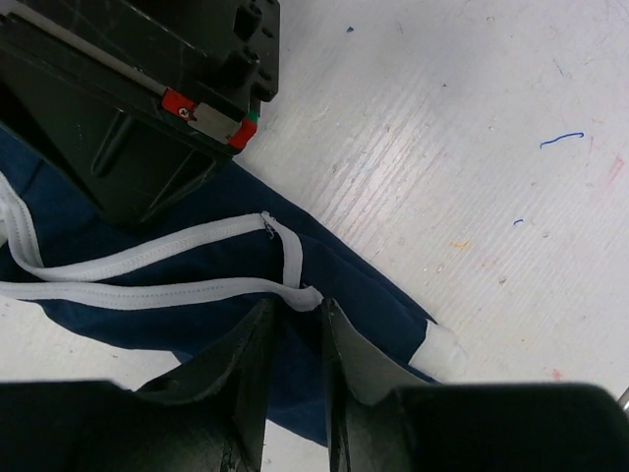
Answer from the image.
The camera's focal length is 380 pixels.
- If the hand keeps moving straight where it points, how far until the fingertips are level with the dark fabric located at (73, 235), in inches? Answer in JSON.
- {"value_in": 0.8}
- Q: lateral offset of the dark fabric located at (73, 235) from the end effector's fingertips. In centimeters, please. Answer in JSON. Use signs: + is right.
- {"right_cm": -8.8}
